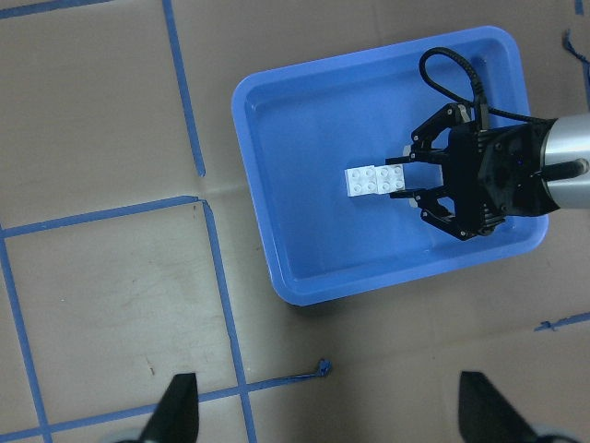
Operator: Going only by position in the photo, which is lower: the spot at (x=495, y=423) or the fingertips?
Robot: the spot at (x=495, y=423)
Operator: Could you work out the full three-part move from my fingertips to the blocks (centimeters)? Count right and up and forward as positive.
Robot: +7.7, +7.1, +34.5
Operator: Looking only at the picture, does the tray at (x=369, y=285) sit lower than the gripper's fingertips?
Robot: no
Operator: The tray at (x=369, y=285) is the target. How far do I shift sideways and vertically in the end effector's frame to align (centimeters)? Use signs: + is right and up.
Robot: +7.1, -5.0
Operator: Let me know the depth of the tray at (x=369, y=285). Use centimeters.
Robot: 49.6
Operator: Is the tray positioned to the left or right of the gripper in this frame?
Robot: right
